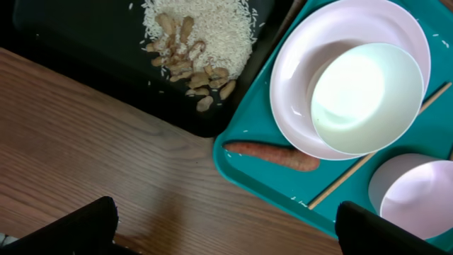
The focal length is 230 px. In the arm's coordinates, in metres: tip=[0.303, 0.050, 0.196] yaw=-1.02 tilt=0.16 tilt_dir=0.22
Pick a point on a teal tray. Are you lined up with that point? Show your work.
Teal tray: at (287, 187)
Where the gripper would land: (218, 106)
Gap right in the picture ~ 0.098 m
Gap up in the picture ~ -0.119 m
Picture right, in the arm's axes = (cos(yaw), sin(yaw)) = (cos(-1.02), sin(-1.02)) = (0.523, -0.852)
Picture up, in the arm's axes = (-sin(yaw), cos(yaw)) = (0.852, 0.523)
Move = gap right * picture right + gap up * picture up = 0.098 * (0.523, -0.852) + (-0.119) * (0.852, 0.523) = (-0.050, -0.146) m
New position = tip + move = (0.303, 0.050) + (-0.050, -0.146) = (0.253, -0.096) m
Length of the move = sqrt((-0.050)**2 + (-0.146)**2) = 0.154 m
Lined up (within 0.02 m)? 0.154 >= 0.02, so no
